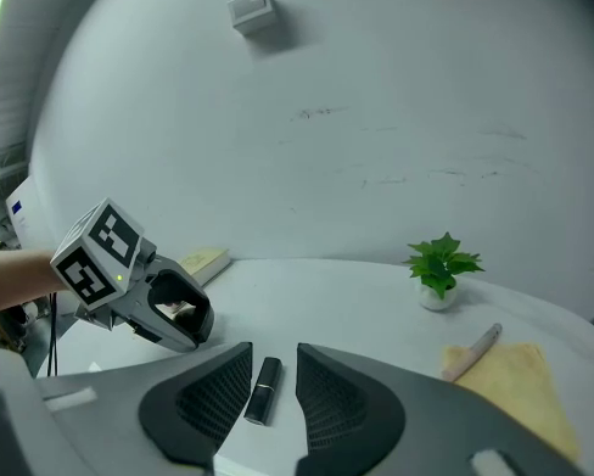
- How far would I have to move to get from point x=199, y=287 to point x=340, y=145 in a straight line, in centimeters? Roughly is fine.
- I get 37 cm.
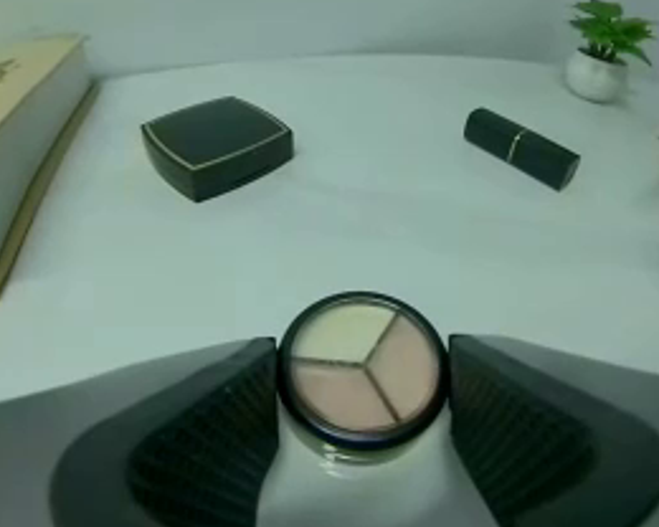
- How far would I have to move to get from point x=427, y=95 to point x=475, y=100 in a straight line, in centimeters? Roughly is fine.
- I get 4 cm.
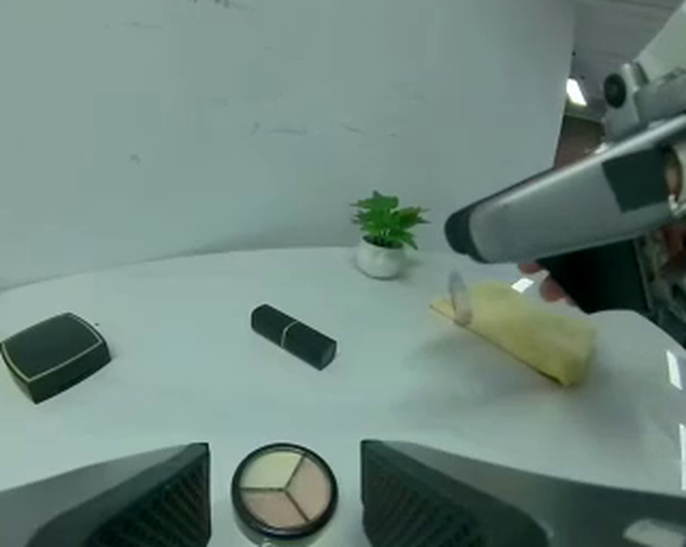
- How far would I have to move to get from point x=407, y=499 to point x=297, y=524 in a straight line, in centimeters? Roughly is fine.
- I get 7 cm.
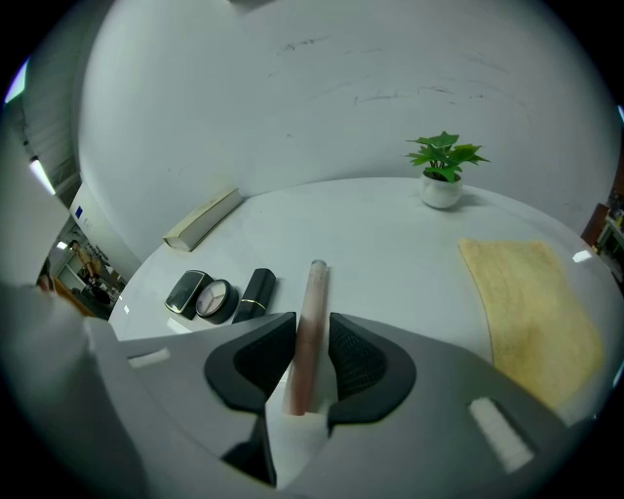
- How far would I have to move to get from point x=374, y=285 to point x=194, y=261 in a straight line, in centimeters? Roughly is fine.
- I get 31 cm.
